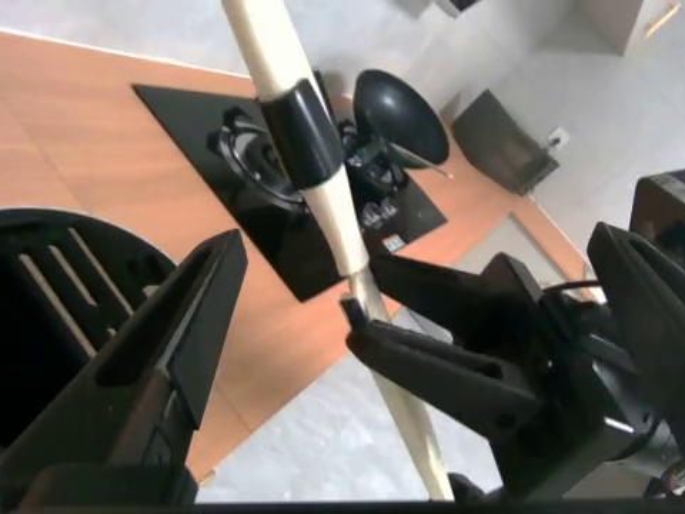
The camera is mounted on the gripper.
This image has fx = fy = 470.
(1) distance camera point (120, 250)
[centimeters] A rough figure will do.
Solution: Looks like 27 centimeters.
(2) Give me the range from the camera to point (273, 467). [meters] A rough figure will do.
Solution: Around 1.38 meters.
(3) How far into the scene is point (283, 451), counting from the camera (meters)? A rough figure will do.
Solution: I'd say 1.43 meters.
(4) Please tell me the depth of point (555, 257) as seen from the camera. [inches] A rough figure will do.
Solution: Approximately 66 inches.
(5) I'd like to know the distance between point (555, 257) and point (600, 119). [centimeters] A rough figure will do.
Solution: Estimated: 58 centimeters.
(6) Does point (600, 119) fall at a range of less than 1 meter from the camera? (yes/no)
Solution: no
